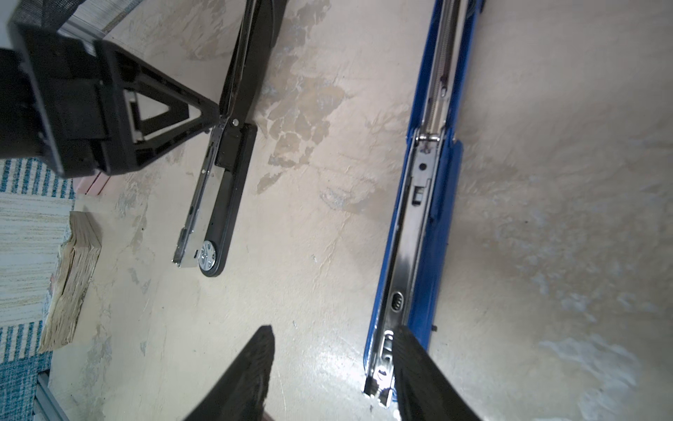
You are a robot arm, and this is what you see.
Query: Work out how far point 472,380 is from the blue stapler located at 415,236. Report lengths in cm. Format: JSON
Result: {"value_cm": 8.1}
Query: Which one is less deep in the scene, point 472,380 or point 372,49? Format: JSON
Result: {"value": "point 472,380"}
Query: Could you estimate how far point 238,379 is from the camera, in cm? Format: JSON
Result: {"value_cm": 6.6}
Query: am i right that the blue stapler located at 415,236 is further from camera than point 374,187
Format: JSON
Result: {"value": false}
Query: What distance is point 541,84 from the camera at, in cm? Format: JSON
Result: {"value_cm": 12.8}
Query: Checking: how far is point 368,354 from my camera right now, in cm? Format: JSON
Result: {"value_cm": 14.2}
